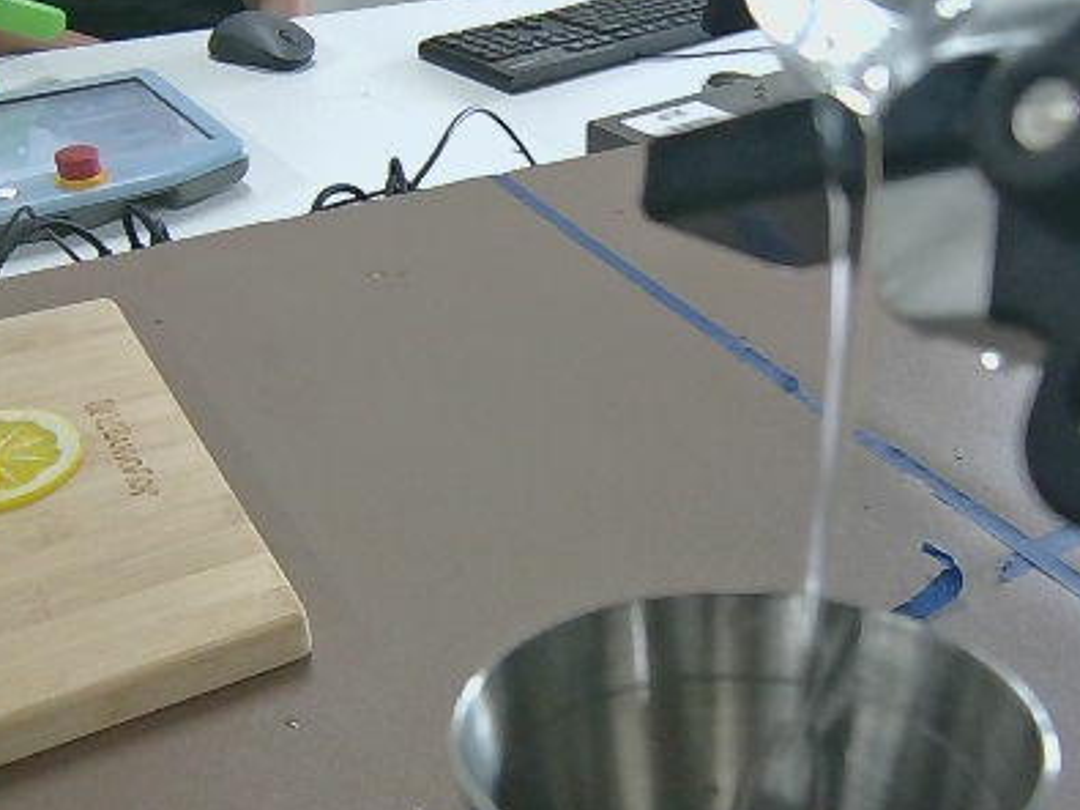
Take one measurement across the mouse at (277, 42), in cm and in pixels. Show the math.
True size ≈ 9.4 cm
Endpoints: (213, 30), (312, 50)
Size in pixels = sqrt((312 - 213)^2 + (50 - 30)^2) = 101 px
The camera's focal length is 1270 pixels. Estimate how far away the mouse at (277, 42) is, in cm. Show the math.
Distance from the camera = focal length * true size / size in pixels = 1270 * 9.4 / 101 = 118.2 cm
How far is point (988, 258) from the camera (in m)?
0.15
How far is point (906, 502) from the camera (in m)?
0.48
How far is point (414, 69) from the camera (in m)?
1.20
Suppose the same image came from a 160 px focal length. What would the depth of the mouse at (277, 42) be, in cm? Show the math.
Distance from the camera = focal length * true size / size in pixels = 160 * 9.4 / 101 = 14.9 cm
